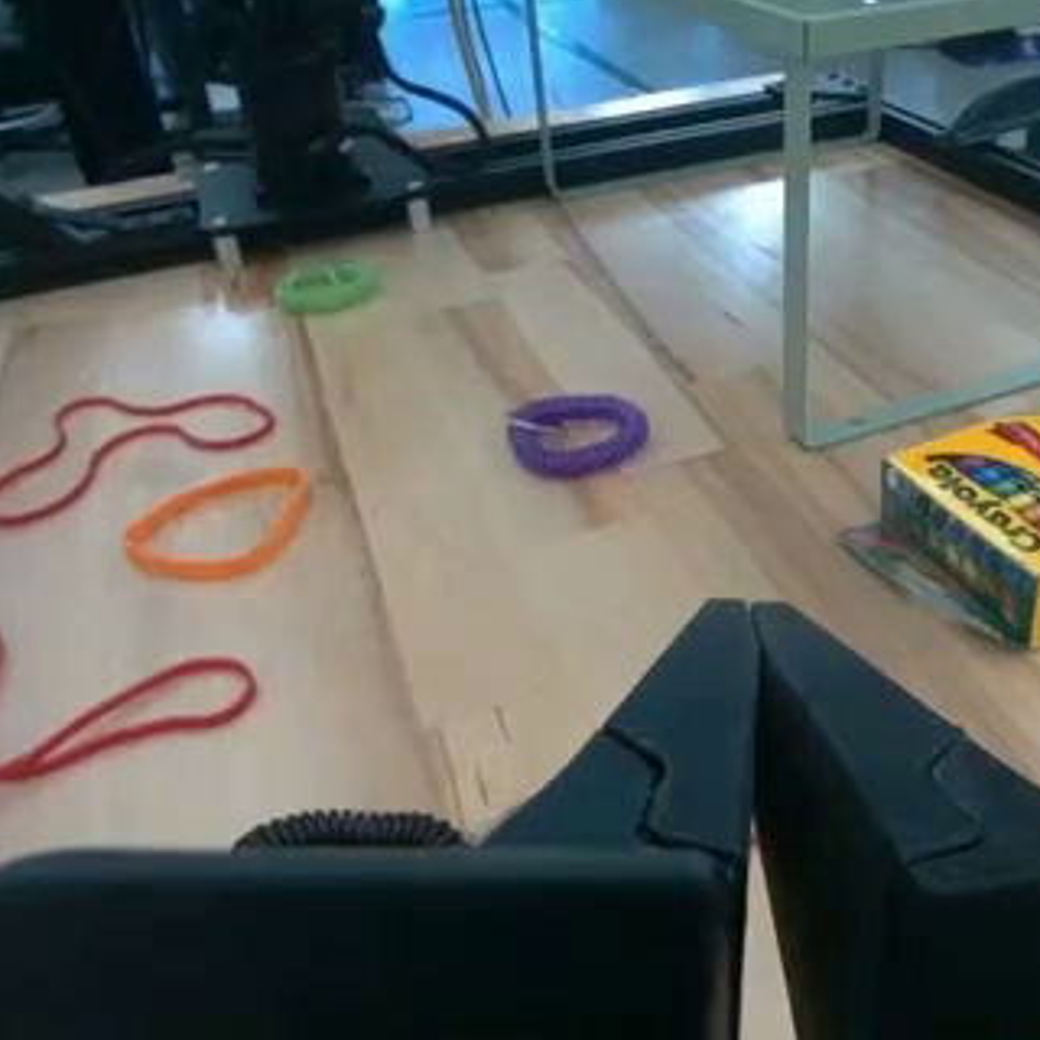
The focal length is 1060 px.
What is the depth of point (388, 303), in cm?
52.5
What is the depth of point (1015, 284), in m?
0.505
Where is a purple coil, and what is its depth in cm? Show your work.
Position in the image: (537, 420)
Edges: (508, 437), (648, 437)
Size in the image = 648 - 508 = 140 px
Real size ≈ 5.4 cm
Depth = focal length * real size / size in the image = 1060 * 5.4 / 140 = 40.9 cm
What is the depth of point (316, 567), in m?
0.352
